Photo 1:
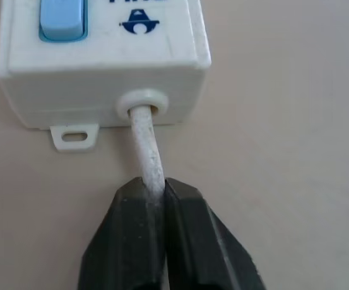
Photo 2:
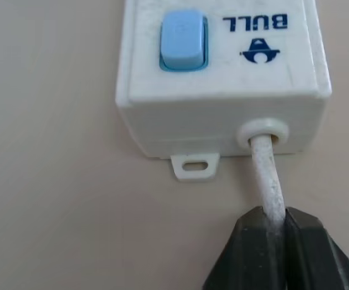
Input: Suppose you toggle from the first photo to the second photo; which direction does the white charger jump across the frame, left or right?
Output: right
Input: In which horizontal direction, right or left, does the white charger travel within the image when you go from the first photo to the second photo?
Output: right
